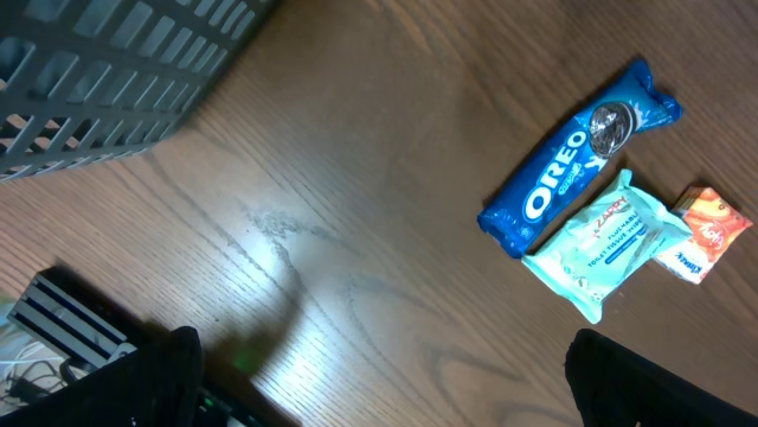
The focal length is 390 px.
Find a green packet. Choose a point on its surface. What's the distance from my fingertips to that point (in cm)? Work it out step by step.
Where the fingertips would meet: at (378, 350), depth: about 9.5 cm
Green packet: at (624, 229), depth: about 32.3 cm
Ahead = object depth - fingertip depth = 32.3 - 9.5 = 22.8 cm
Right of the fingertips: about 20.6 cm
Down from the fingertips: about -2.1 cm
Straight-line distance = sqrt(ahead^2 + right^2 + down^2) = sqrt(22.8^2 + 20.6^2 + (-2.1)^2) = 30.8 cm
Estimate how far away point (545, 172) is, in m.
0.332
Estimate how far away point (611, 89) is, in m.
0.326
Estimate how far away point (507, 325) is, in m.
0.381
